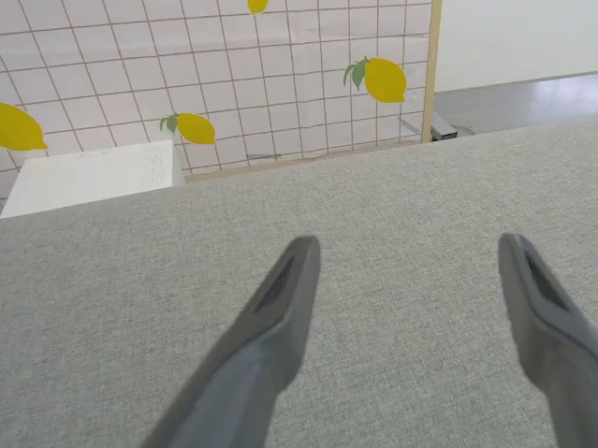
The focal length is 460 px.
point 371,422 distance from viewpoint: 16.8cm
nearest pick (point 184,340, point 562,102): point 184,340
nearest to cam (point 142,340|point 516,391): point 516,391
